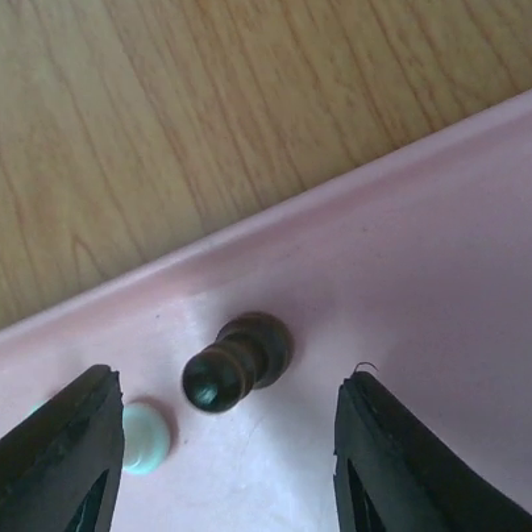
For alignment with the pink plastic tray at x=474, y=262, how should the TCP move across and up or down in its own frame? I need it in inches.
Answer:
right 1.7 in, up 0.9 in
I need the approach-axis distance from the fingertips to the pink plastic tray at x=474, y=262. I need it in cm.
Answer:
about 1.0 cm
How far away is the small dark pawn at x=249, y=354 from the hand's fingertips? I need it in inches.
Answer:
about 0.4 in
